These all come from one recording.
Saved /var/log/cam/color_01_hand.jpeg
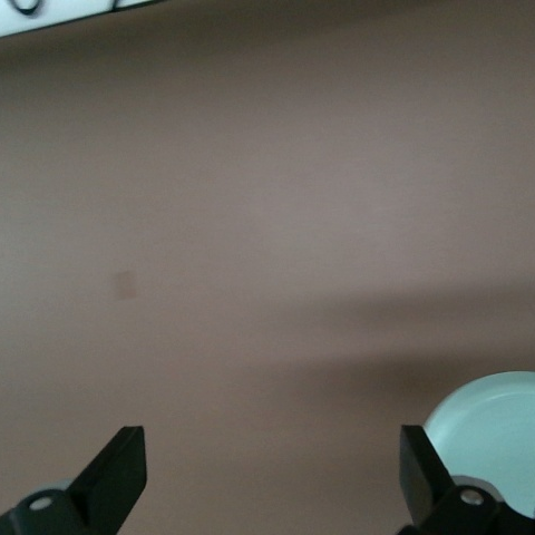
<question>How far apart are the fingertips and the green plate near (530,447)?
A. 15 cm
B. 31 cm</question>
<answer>B.</answer>
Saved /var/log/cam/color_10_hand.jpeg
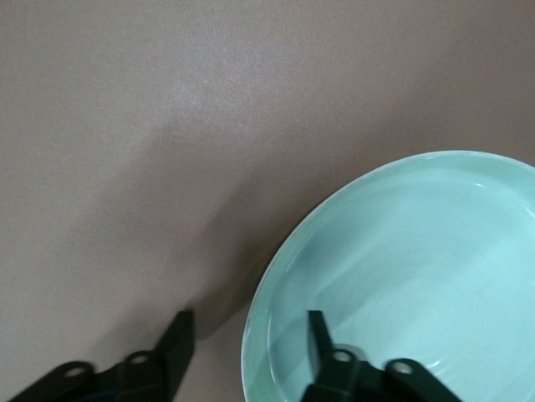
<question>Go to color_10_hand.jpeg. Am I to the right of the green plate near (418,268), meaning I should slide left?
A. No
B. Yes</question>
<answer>A.</answer>
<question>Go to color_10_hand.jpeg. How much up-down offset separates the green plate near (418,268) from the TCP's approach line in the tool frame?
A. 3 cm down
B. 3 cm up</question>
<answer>B.</answer>
